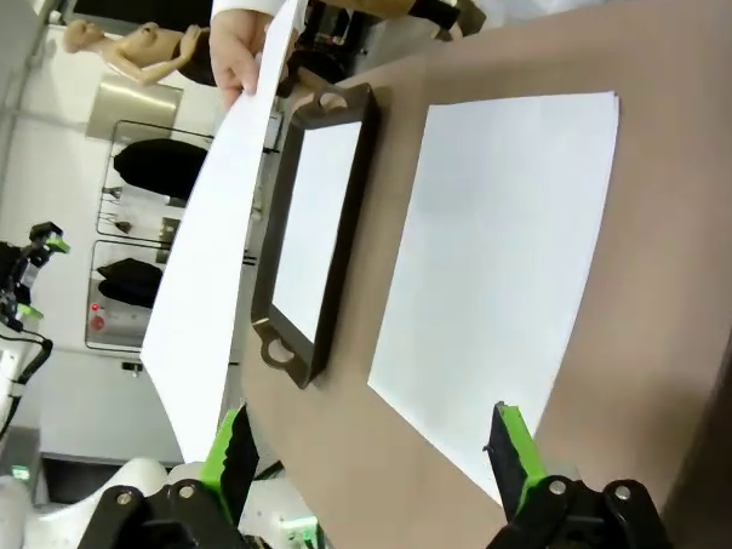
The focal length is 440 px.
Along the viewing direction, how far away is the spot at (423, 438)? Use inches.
14.5 in
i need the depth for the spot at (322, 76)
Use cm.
255.9 cm
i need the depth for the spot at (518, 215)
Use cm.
31.0 cm
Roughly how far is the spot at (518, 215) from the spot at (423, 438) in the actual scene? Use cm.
20.8 cm
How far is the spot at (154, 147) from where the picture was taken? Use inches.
133.7 in
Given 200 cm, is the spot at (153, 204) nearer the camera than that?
No
